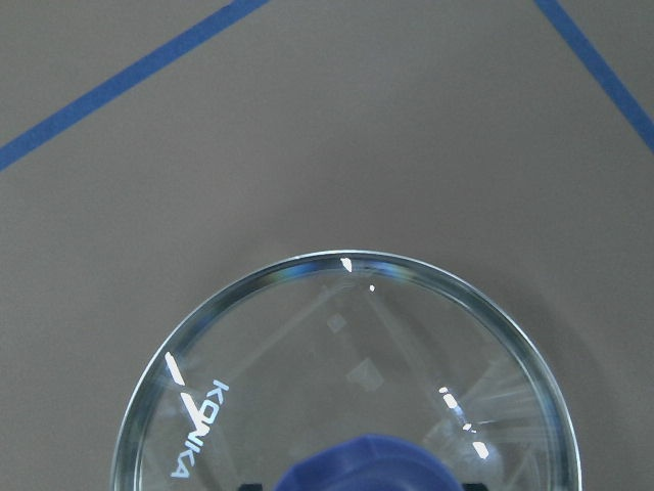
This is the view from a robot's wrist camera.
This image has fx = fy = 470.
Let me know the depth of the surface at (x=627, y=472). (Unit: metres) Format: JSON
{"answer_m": 0.219}
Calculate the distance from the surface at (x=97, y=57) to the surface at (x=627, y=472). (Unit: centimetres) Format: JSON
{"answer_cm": 32.2}
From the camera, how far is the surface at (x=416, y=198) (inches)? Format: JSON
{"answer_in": 9.1}
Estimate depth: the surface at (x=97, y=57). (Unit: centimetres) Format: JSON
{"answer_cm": 23.4}
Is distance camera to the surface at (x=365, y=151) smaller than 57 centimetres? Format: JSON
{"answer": true}
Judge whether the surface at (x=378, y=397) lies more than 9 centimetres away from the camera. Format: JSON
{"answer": true}
